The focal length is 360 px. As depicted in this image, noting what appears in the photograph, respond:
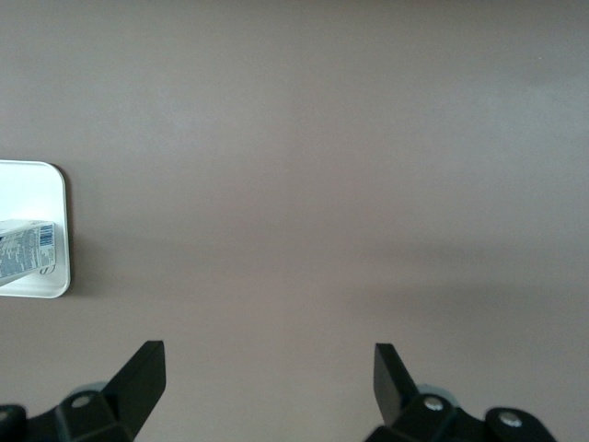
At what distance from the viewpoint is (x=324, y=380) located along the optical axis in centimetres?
58.8

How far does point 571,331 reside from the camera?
559 mm

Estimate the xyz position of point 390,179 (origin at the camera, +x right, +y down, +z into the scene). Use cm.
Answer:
(14.1, -6.5, 53.5)

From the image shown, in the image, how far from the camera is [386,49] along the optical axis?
0.508 metres

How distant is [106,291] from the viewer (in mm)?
581

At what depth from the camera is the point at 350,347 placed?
0.577 meters

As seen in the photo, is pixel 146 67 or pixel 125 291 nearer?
pixel 146 67

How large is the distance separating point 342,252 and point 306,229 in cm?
6.8

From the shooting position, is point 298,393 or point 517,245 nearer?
point 517,245

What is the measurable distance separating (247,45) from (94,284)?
1.470 feet

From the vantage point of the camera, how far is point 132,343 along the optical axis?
0.592 meters

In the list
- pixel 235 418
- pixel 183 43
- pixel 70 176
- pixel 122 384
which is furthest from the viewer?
pixel 235 418

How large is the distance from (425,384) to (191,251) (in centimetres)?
43.7

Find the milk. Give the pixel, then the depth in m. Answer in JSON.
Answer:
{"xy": [24, 250], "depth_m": 0.511}

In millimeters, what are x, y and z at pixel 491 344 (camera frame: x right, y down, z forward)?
(313, 197, 567)

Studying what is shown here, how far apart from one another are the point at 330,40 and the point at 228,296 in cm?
41.7

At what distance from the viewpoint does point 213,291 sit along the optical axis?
57.3 centimetres

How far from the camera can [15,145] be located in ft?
1.803
